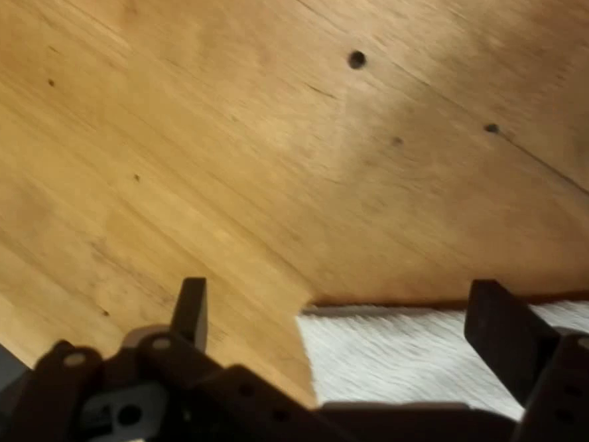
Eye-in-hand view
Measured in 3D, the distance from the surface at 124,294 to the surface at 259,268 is 5 in.
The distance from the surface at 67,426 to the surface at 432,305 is 10 in.
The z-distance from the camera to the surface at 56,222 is 16 in.
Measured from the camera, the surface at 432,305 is 12 in away.
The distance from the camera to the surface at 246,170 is 13 in.
